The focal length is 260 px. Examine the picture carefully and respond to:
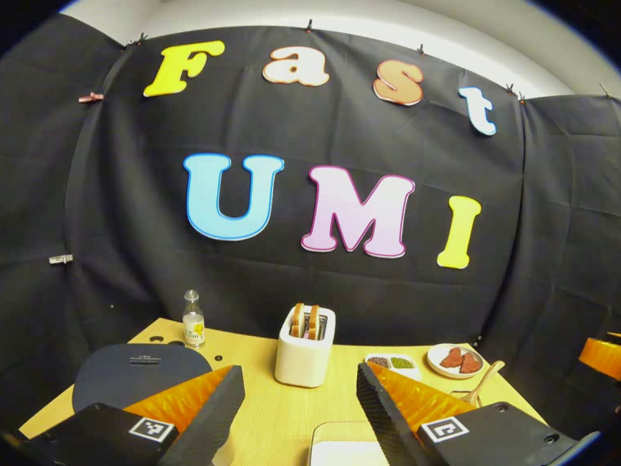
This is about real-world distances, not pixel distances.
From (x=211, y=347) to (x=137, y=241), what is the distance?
46.6 cm

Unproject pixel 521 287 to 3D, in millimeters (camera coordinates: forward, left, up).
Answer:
(652, -735, -193)

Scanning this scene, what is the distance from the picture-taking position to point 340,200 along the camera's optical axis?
0.802m

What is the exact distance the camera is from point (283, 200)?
0.792 m

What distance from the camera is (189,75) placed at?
720mm

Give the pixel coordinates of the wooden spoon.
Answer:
(484, 379)

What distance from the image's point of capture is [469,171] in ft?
2.556

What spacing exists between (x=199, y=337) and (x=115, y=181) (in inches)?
26.65

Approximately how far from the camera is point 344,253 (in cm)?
81.2

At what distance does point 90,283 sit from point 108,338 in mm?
261

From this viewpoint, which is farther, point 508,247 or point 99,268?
point 508,247

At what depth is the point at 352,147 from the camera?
78.7cm

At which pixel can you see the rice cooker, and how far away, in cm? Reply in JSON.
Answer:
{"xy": [136, 365], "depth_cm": 30.7}

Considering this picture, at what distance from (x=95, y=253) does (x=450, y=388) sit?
4.133ft

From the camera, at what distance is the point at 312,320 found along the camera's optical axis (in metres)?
0.554

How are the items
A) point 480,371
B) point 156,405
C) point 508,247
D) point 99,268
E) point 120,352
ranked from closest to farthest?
point 156,405 → point 120,352 → point 480,371 → point 99,268 → point 508,247

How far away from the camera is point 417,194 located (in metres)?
0.794

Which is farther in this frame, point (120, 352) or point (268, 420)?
point (268, 420)

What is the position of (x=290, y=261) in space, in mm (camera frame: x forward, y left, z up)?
(800, 63, -100)
